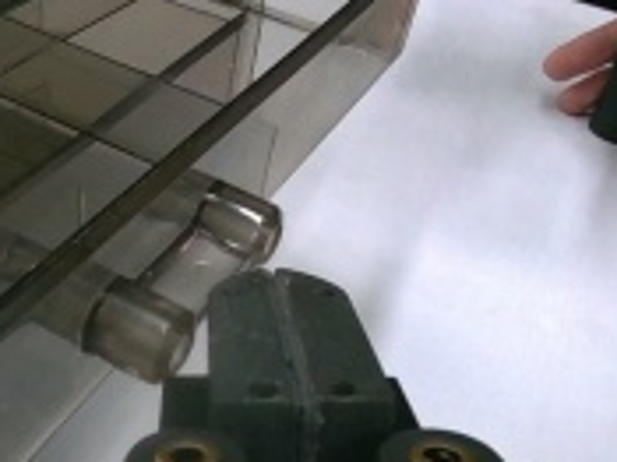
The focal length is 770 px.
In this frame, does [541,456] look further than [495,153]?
No

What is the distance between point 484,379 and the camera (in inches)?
8.70

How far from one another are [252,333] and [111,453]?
101mm

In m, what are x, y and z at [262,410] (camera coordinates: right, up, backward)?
(-0.005, -0.018, -0.076)

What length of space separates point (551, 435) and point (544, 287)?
61 mm

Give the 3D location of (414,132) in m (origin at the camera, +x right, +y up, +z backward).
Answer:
(0.040, 0.038, -0.316)

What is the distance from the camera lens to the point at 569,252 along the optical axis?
277 mm

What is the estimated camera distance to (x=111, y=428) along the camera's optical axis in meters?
0.179

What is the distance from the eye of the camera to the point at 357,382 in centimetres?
8.1

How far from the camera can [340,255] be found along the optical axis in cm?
24.7

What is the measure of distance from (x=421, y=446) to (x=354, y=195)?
0.666 feet

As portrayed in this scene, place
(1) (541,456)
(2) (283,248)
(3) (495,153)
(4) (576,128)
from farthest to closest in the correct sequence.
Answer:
1. (4) (576,128)
2. (3) (495,153)
3. (2) (283,248)
4. (1) (541,456)

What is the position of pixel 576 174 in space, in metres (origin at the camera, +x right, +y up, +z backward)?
(0.102, 0.021, -0.318)

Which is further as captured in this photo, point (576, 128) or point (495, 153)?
point (576, 128)

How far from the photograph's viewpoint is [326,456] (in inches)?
3.03

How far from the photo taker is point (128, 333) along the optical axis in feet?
0.294

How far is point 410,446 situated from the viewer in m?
0.073

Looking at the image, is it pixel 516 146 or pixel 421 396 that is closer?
pixel 421 396

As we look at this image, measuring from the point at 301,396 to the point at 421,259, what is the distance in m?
0.181

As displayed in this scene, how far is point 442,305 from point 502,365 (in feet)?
0.085

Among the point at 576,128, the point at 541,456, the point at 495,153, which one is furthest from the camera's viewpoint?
the point at 576,128

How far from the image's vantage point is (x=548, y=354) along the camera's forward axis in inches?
9.25

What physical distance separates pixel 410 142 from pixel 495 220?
49 mm
